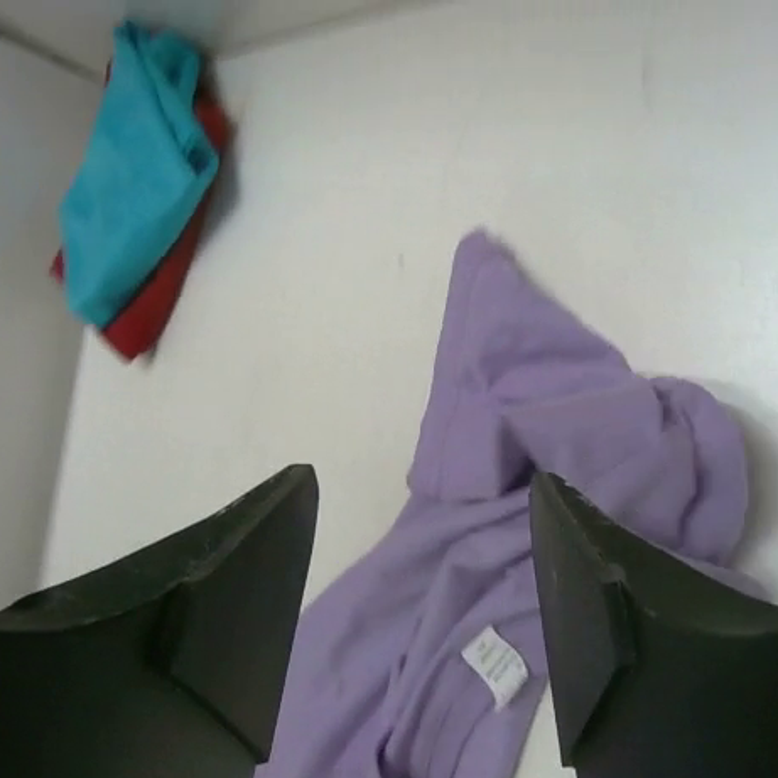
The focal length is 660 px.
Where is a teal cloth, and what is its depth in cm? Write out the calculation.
Pixel: (145, 176)
Edge pixels: (95, 325), (185, 40)
Apparent span = √((185 − 95)² + (325 − 40)²) = 299 px
Real span ≈ 26.8 cm
Distance = focal length × real span ÷ apparent span = 660 × 26.8 ÷ 299 = 59.2 cm
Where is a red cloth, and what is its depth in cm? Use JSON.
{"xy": [134, 333], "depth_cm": 62.3}
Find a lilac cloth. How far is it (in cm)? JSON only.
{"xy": [389, 724], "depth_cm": 39.4}
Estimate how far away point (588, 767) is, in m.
0.093
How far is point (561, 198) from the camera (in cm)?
34.7
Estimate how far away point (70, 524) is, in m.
0.754
